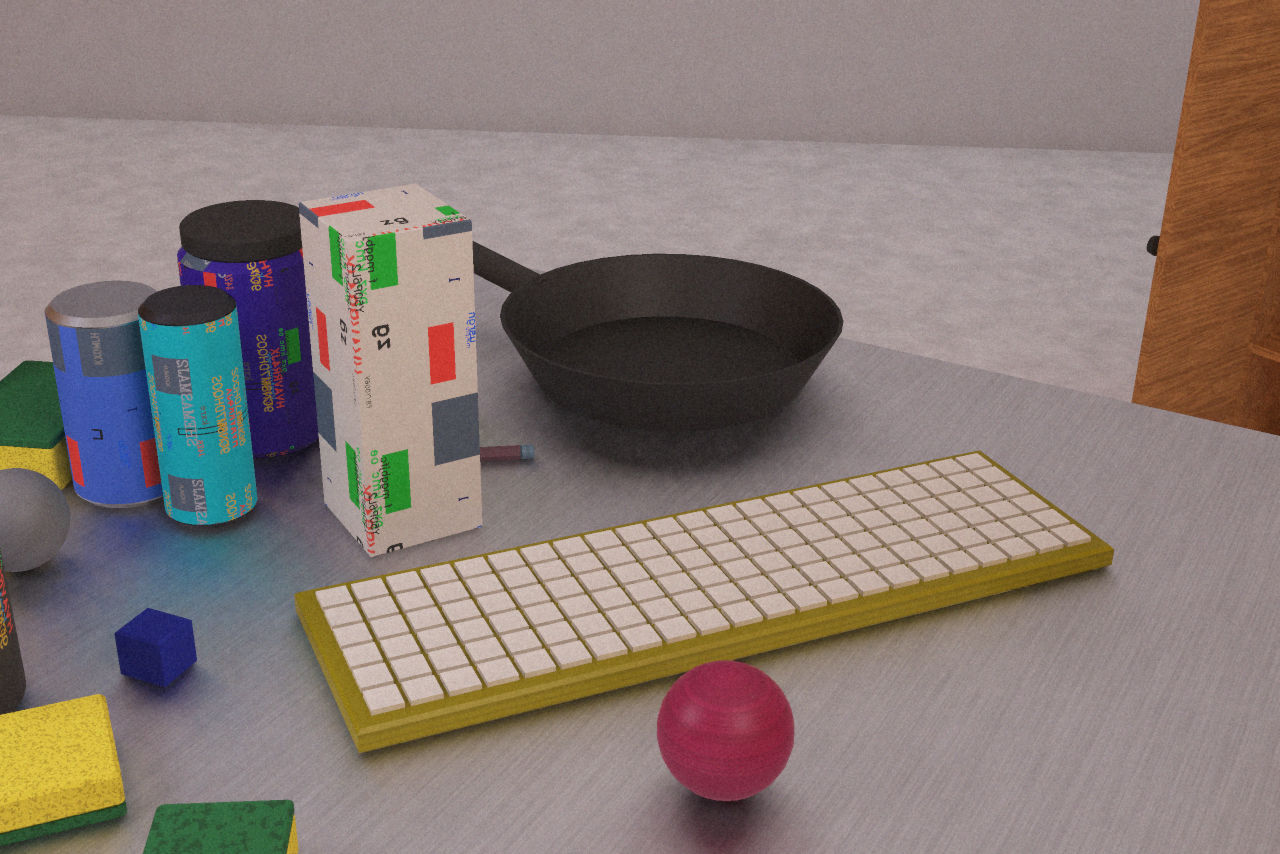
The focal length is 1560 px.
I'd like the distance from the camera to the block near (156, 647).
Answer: Roughly 75.8 centimetres.
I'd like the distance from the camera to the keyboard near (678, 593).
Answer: Roughly 82.5 centimetres.
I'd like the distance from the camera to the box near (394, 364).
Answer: Roughly 84.1 centimetres.
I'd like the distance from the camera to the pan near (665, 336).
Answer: Roughly 116.3 centimetres.
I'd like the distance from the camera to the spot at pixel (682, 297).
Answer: Roughly 119.8 centimetres.
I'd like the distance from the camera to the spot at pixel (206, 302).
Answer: Roughly 86.6 centimetres.
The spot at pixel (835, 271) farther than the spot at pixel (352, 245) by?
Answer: Roughly 228.9 centimetres.
